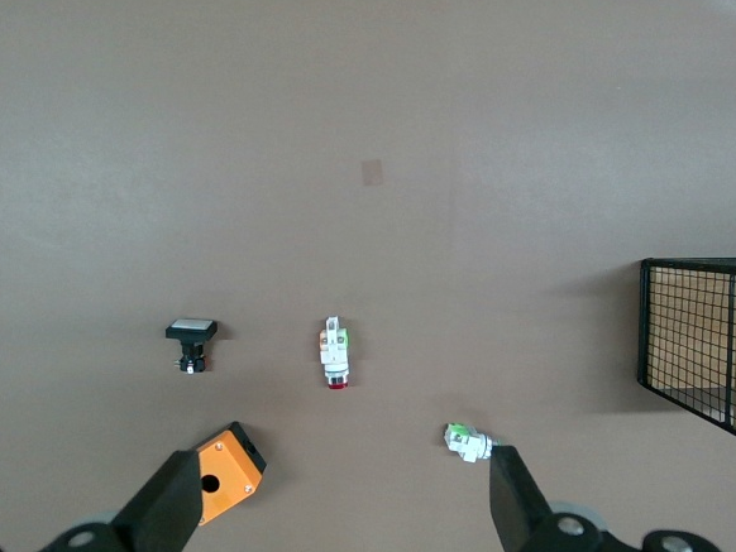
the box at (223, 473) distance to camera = 54.4 cm.
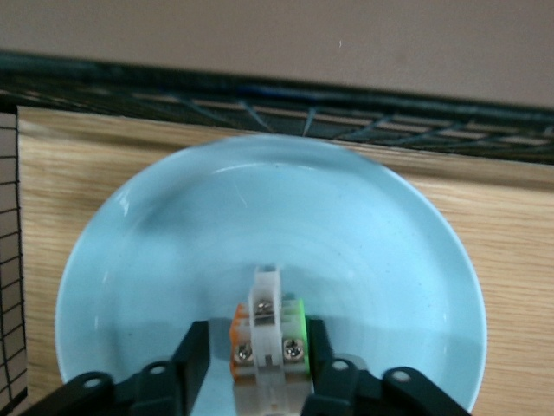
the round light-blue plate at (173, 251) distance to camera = 15.4 cm.
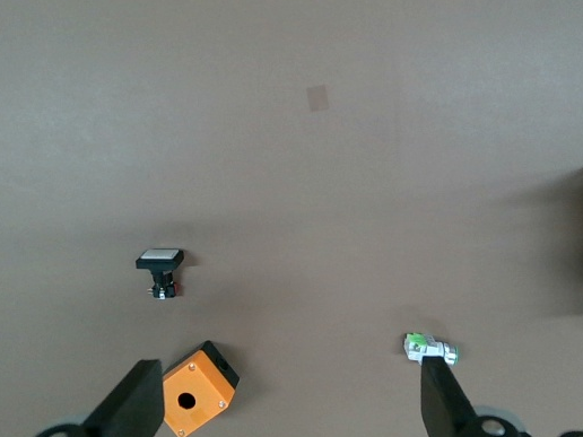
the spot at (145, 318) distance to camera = 60.1 cm.
